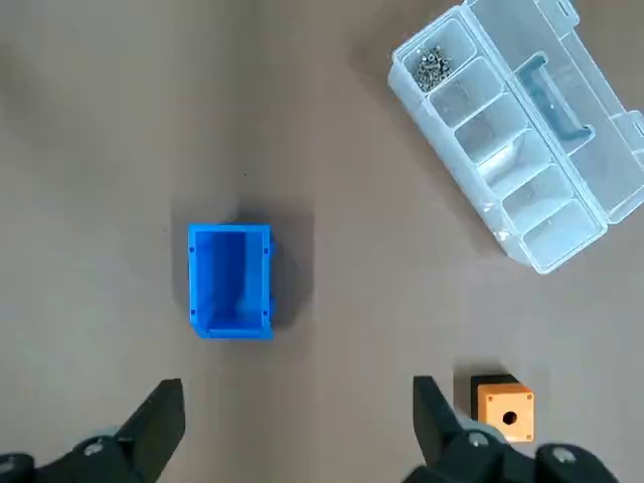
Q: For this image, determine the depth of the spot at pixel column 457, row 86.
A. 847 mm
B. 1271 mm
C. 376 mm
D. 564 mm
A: D
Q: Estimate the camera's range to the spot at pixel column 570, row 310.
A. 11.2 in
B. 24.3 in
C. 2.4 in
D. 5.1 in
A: B
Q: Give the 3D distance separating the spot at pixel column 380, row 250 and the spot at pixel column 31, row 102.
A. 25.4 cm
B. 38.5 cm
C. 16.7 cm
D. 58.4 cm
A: D
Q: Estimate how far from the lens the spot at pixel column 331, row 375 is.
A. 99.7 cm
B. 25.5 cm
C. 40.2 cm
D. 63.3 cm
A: D
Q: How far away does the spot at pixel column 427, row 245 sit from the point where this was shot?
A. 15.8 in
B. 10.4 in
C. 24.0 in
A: C
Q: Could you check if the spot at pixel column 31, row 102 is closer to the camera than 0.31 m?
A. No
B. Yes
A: A
